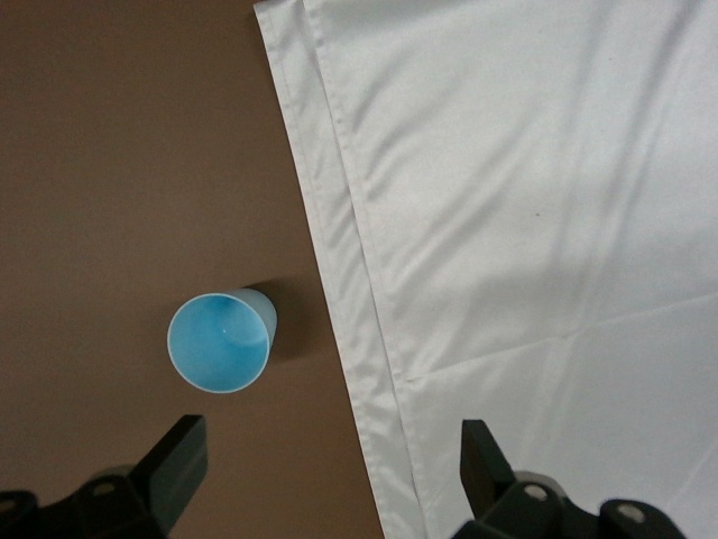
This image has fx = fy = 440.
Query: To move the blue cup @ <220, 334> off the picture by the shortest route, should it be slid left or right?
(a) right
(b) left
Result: b
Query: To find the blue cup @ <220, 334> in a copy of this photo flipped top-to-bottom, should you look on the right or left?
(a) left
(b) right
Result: a
